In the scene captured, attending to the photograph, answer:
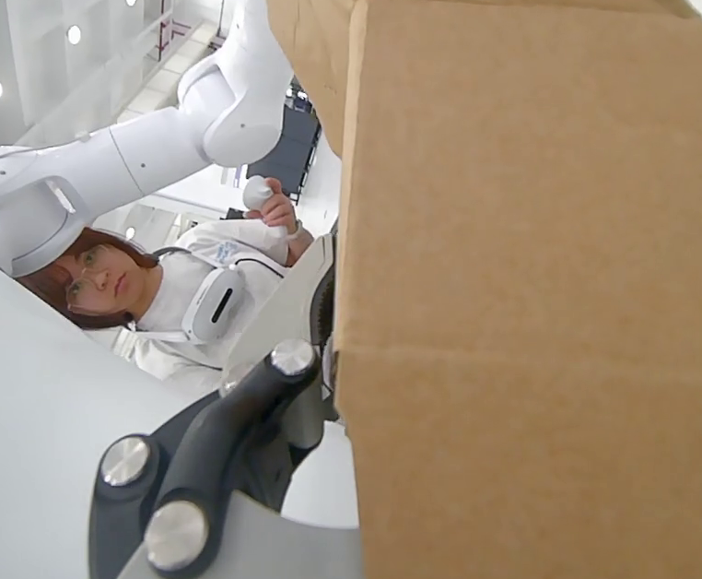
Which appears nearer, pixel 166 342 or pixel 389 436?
pixel 389 436

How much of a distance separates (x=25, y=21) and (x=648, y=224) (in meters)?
6.04

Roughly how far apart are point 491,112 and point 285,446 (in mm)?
70

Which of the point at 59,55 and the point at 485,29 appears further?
the point at 59,55

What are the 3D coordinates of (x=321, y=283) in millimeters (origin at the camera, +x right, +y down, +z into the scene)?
(-7, -2, 107)

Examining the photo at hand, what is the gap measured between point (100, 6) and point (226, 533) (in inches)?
273.53

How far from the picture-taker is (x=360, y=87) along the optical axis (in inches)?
2.88

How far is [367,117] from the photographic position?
7.1 cm

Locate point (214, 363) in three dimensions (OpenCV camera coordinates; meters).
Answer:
(-0.278, 0.146, 0.911)

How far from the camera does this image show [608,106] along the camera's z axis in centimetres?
7.1

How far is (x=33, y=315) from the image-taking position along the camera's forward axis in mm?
373

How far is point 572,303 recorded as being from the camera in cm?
6.1

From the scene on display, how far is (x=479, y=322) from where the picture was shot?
0.06 meters

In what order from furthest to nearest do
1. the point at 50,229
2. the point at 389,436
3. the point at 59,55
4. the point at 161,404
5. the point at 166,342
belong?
the point at 59,55
the point at 166,342
the point at 50,229
the point at 161,404
the point at 389,436

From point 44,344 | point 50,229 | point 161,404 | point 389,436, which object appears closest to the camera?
point 389,436

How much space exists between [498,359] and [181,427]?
0.181 feet

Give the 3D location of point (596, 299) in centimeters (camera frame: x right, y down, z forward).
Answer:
(3.5, 0.1, 6.1)

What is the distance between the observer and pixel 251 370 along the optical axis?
0.09 m

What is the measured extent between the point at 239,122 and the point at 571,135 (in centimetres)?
47.2

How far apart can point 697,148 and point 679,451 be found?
4.9 centimetres

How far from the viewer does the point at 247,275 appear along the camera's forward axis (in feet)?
3.02

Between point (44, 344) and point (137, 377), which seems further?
point (137, 377)

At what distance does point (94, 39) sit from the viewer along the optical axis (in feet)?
16.90
